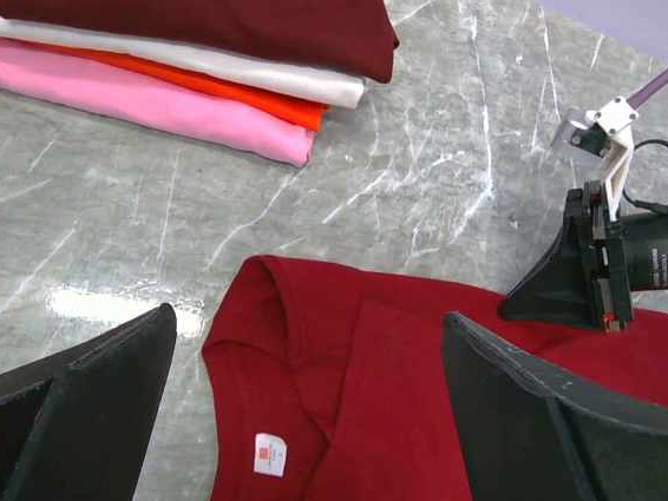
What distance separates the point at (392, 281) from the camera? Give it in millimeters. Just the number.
385

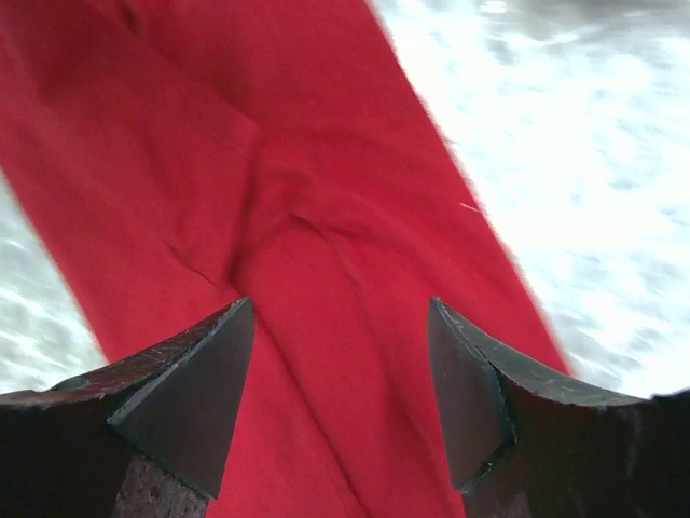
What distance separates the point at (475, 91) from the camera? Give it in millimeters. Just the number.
268

